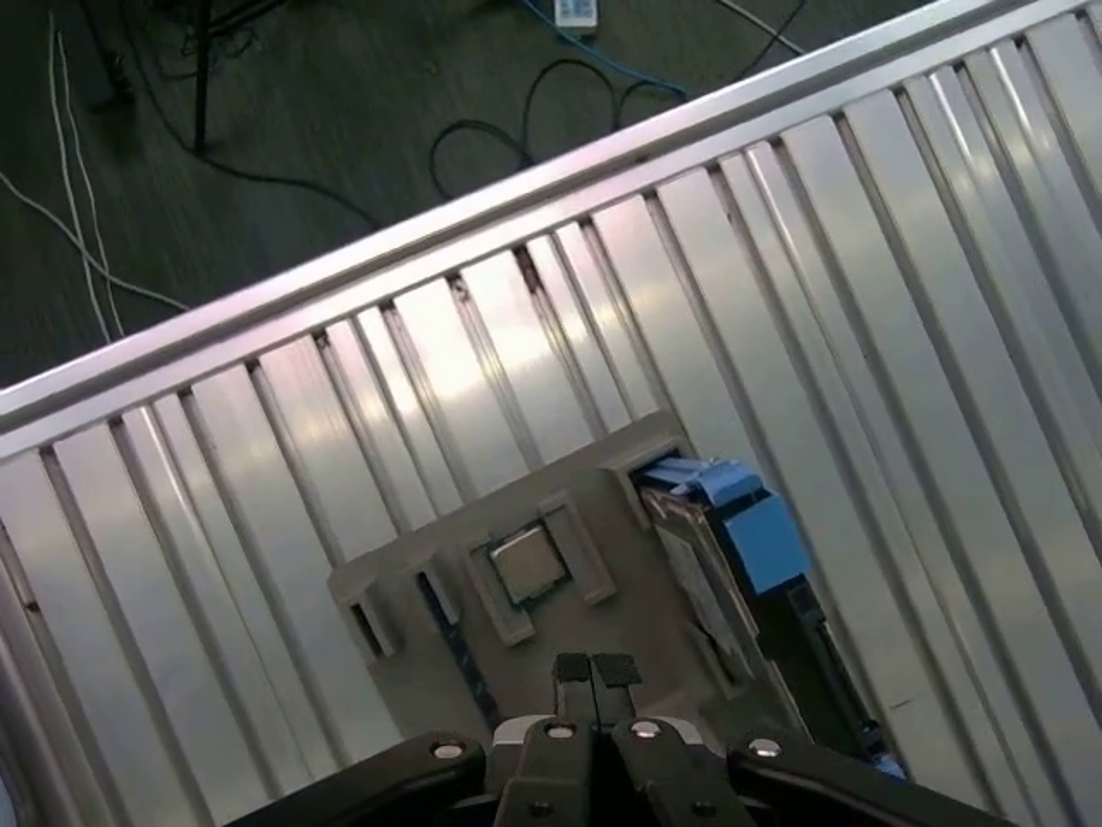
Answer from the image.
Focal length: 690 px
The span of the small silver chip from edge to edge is 1.2 in.
